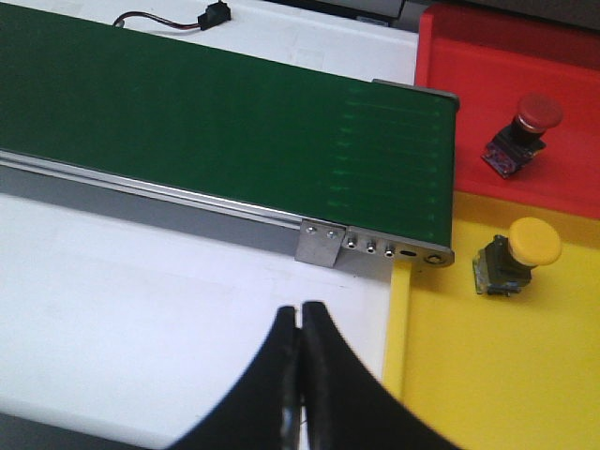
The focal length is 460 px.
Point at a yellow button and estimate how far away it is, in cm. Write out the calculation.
Location: (534, 241)
Opposite edges: (509, 241), (561, 241)
Span in pixels = 561 - 509 = 52 px
Real span: about 3.7 cm
Distance = focal length * real span / span in pixels = 460 * 3.7 / 52 = 32.7 cm
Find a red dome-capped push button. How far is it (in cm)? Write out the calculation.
Location: (538, 112)
Opposite edges: (519, 103), (560, 121)
Span in pixels = sqrt((560 - 519)^2 + (121 - 103)^2) = 45 px
Real span: about 3.6 cm
Distance = focal length * real span / span in pixels = 460 * 3.6 / 45 = 36.8 cm
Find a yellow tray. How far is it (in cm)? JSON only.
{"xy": [499, 372], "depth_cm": 35.8}
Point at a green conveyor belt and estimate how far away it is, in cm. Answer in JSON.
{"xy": [98, 97], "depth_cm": 37.2}
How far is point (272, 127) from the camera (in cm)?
37.4
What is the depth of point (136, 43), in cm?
40.5
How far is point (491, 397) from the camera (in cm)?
34.8
